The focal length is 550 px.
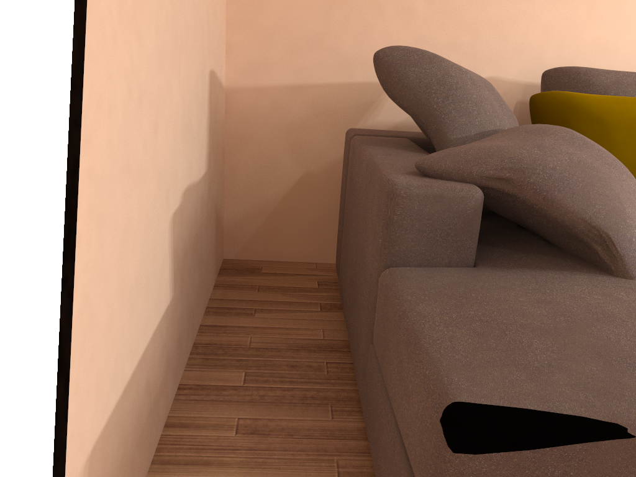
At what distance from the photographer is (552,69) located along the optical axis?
255 centimetres

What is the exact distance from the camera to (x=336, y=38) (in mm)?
2644

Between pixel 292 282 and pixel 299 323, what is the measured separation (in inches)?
17.1

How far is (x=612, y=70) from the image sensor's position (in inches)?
97.5

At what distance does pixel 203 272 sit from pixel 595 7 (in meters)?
2.23

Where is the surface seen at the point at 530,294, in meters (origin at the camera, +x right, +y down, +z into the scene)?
(0.48, 0.13, 1.24)

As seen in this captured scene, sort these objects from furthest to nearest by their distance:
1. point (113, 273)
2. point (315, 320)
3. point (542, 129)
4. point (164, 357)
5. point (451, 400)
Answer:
point (315, 320) → point (542, 129) → point (164, 357) → point (113, 273) → point (451, 400)

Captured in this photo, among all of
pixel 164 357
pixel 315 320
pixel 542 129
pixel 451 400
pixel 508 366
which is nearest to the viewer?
pixel 451 400

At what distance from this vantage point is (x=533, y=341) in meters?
1.04

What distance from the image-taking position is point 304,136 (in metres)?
2.78

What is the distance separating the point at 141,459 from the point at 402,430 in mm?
677

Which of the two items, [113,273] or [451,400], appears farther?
[113,273]

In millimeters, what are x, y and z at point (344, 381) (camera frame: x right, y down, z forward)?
(91, 491, 1896)

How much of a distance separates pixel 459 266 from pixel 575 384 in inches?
22.5

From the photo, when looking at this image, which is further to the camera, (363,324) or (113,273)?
(363,324)

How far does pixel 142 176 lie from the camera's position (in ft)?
4.08

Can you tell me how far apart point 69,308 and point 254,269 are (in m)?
1.93

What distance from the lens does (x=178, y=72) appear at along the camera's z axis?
158cm

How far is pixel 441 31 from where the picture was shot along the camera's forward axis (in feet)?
8.71

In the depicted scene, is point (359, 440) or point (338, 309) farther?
point (338, 309)

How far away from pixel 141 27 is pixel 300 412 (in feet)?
3.85

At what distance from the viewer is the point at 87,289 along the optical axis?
3.05 feet

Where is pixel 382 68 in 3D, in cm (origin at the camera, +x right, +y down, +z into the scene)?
(23, -59, 191)
